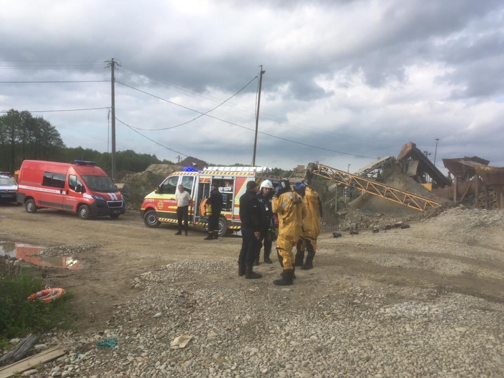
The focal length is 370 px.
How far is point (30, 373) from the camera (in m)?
3.515
